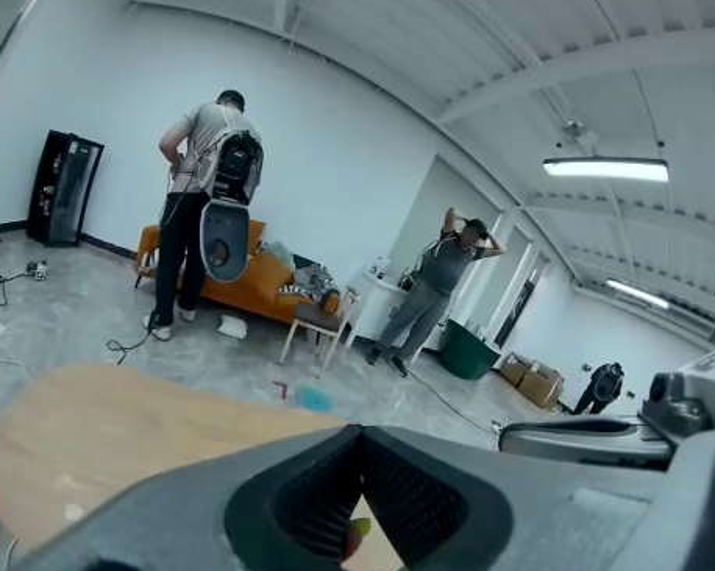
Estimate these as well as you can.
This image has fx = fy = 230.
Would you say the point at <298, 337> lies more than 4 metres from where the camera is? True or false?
false
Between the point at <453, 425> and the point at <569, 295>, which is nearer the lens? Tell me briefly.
I'd say the point at <453, 425>.
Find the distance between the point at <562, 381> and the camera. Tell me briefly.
It's roughly 3.14 metres from the lens.
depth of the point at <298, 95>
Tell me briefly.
I'd say 2.05 metres.
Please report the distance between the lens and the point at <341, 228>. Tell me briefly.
Estimated at 2.55 metres.
